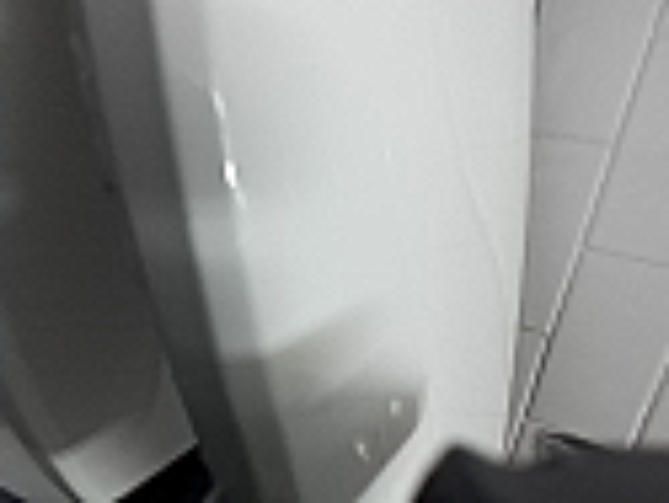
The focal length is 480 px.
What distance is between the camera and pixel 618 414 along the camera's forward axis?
464 mm

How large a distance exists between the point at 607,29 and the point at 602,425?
349mm

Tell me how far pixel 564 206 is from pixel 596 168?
0.127 ft

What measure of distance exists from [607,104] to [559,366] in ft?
0.775

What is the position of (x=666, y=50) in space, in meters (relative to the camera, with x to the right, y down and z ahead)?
(0.254, -0.154, 0.395)

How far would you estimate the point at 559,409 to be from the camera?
0.478 metres

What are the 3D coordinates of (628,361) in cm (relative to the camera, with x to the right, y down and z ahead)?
(26.2, 9.9, 44.9)

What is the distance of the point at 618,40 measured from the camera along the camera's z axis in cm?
40.5

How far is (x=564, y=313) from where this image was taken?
0.458m

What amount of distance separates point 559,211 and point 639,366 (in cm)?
15.7

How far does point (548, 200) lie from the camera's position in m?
0.447

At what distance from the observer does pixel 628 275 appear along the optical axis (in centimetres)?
43.3

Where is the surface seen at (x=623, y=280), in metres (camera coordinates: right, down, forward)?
(0.248, 0.026, 0.435)

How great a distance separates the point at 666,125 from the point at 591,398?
24.6cm

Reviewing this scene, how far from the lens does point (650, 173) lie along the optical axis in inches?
16.31

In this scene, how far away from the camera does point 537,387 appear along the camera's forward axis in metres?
0.487

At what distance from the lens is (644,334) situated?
0.441 metres

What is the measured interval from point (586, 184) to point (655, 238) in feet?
0.230
